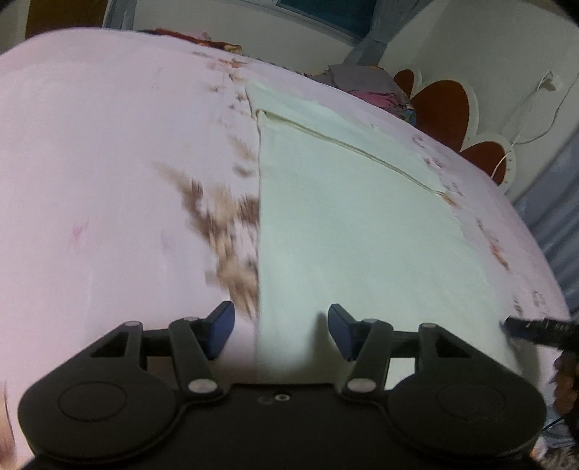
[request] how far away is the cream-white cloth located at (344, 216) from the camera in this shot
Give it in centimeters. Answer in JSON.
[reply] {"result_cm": 25.4}
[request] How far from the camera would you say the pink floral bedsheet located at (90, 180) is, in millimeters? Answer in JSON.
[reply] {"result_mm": 159}
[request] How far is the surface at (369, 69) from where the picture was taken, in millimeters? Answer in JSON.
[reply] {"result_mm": 1532}
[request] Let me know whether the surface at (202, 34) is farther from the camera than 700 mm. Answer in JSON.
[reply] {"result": true}
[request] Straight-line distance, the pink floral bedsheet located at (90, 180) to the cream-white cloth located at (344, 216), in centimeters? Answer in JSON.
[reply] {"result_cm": 22.5}
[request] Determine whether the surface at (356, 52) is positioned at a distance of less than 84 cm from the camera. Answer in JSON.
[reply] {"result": false}
